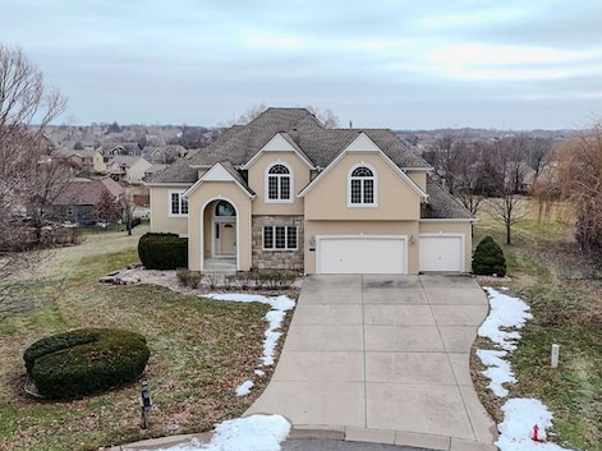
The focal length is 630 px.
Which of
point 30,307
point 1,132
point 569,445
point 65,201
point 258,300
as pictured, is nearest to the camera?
point 569,445

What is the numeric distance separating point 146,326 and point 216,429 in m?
7.42

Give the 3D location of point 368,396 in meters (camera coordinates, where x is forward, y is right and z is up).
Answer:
(13.29, 1.43, -3.61)

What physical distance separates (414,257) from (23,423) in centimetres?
1616

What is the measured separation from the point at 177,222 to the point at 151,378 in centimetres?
1449

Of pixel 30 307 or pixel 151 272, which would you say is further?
pixel 151 272

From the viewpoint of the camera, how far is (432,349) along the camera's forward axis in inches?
638

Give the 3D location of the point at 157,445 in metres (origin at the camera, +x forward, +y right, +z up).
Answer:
(11.16, -2.51, -3.85)

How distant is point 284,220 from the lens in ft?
83.3

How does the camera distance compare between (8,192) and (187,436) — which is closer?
(187,436)

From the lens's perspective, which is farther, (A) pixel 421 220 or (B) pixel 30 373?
(A) pixel 421 220

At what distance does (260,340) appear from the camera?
17.1 metres

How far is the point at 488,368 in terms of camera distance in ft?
48.6

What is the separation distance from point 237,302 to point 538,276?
39.7 ft

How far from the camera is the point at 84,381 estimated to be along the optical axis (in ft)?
43.1

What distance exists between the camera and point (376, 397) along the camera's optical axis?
43.4 feet

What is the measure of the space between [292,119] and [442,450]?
2164cm

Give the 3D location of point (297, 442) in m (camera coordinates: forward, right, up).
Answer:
(11.44, -0.07, -3.93)

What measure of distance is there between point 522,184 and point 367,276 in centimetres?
3303

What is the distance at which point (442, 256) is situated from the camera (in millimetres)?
25138

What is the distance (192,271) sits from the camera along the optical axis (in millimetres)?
25055

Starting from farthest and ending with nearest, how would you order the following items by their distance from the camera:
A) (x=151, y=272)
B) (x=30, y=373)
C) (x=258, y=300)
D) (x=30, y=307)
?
(x=151, y=272) > (x=258, y=300) > (x=30, y=307) > (x=30, y=373)

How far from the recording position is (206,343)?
55.6 feet
